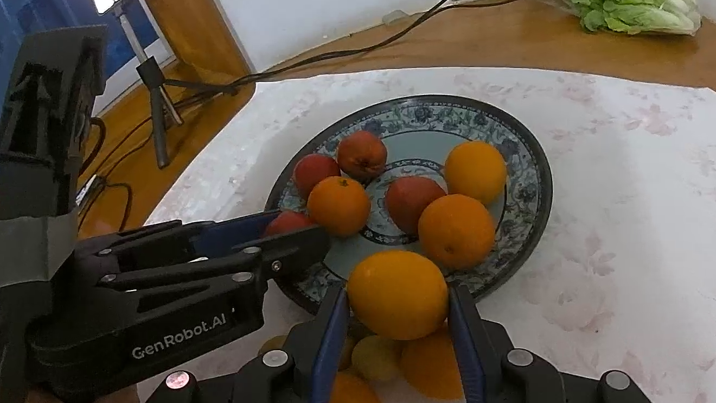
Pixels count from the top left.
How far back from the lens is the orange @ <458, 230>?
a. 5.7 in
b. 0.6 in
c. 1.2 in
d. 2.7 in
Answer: a
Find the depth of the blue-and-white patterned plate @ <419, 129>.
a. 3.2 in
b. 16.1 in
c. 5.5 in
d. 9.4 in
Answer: d
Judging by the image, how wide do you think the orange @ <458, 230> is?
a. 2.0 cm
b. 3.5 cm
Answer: b
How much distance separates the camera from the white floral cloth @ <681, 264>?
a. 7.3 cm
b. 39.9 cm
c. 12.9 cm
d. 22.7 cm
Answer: c
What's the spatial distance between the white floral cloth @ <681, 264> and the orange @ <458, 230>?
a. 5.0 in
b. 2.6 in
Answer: a
